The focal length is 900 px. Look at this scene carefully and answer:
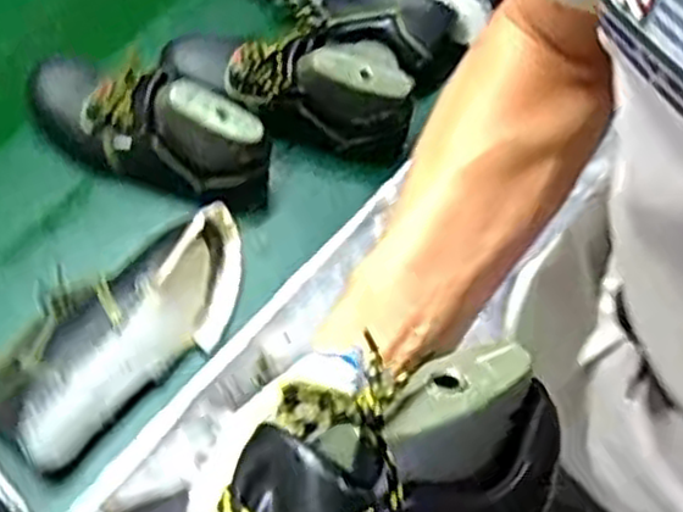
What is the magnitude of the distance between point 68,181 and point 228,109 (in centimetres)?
18.8

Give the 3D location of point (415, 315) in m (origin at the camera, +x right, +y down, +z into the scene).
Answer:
(0.038, 0.031, 0.470)

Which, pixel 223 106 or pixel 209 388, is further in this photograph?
pixel 223 106

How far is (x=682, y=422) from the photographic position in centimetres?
49.2

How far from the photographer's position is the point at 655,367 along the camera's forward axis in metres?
0.499

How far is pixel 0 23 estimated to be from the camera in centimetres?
110.3

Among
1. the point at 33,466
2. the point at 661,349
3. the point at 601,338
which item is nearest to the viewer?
the point at 661,349

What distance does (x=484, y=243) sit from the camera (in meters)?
0.486

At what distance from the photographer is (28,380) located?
0.770 m

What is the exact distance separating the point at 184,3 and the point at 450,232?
714 millimetres

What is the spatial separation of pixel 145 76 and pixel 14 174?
6.82 inches

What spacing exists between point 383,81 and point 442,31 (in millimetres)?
122

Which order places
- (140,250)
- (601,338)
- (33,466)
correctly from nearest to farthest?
(601,338)
(33,466)
(140,250)

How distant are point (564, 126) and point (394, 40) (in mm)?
532

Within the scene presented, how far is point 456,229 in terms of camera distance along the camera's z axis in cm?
48.1

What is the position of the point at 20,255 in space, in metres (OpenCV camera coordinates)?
(-0.331, -0.001, 0.910)

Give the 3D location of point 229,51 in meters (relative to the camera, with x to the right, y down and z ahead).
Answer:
(-0.120, -0.220, 0.960)

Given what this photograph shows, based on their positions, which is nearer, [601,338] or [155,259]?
[601,338]

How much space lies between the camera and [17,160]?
93.0 centimetres

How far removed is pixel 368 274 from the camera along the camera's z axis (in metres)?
0.474

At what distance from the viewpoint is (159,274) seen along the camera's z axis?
81.3 cm
